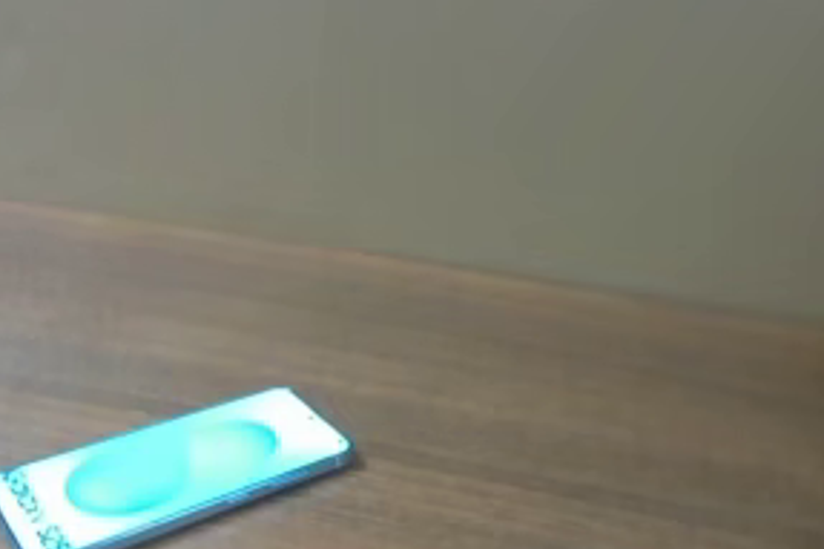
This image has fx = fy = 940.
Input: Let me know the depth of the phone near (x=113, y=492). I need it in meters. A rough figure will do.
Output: 0.39 m
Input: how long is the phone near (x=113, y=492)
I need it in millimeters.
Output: 140 mm
